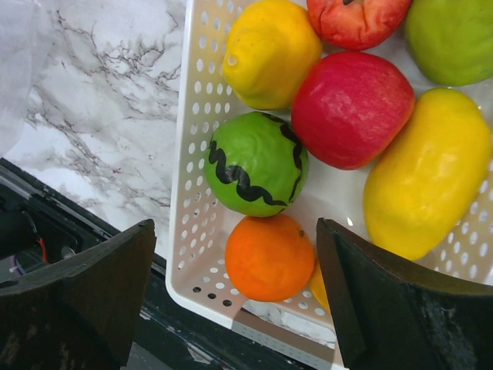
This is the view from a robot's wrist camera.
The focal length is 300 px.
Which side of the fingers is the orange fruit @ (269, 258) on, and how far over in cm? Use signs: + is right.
2.1
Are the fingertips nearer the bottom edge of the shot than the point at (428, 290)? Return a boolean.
false
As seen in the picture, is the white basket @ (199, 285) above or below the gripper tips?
below
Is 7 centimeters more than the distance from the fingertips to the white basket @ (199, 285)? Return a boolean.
false
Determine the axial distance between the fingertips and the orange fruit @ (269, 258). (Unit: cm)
2.2
